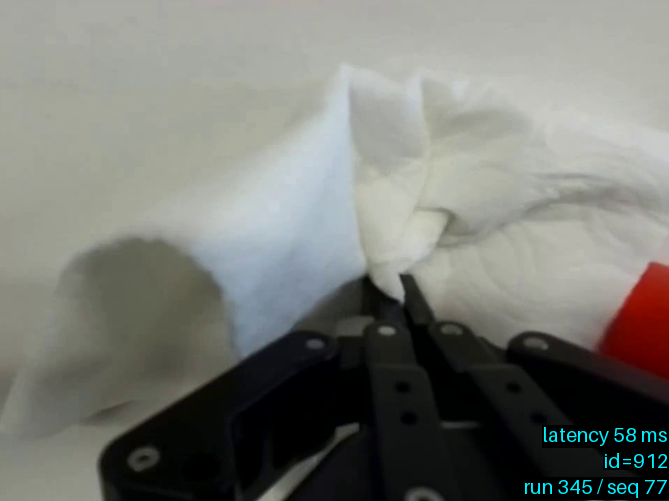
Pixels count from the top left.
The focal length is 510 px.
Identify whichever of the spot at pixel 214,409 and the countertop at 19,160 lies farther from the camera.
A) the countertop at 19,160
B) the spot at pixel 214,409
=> A
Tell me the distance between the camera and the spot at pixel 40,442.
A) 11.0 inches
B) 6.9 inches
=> B
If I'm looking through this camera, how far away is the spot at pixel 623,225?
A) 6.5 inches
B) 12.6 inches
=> A
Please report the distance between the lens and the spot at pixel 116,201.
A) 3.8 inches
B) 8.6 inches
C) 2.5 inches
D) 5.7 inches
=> D
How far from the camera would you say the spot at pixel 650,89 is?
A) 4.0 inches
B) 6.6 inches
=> B
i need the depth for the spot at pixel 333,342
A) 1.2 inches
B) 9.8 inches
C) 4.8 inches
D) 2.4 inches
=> C
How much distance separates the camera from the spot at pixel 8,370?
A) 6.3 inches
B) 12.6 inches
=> A
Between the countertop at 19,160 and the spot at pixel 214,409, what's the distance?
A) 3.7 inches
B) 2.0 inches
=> A
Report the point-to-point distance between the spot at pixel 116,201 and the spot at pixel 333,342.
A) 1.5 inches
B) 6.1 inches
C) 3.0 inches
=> C
